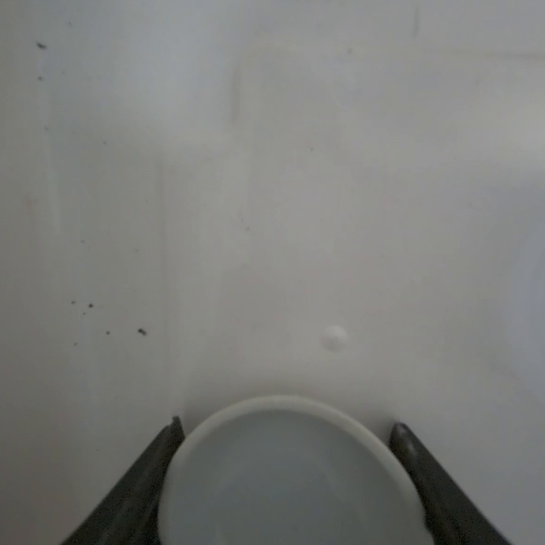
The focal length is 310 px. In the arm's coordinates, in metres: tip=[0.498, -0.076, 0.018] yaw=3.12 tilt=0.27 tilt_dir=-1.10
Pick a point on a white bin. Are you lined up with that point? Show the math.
White bin: at (275, 169)
Going straight down, the gripper lands at: (285, 437)
Error right in the image ~ -0.003 m
Error up in the image ~ 0.075 m
Image right, in the arm's axes = (cos(yaw), sin(yaw)) = (cos(3.12), sin(3.12)) = (-1.000, 0.022)
Image up, in the arm's axes = (-sin(yaw), cos(yaw)) = (-0.022, -1.000)
Move = error right * image right + error up * image up = -0.003 * (-1.000, 0.022) + 0.075 * (-0.022, -1.000) = (0.001, -0.075) m
New position = tip + move = (0.498, -0.076) + (0.001, -0.075) = (0.499, -0.151) m
Length of the move = sqrt(0.001**2 + (-0.075)**2) = 0.075 m
Lined up (within 0.02 m)? 0.075 >= 0.02, so no
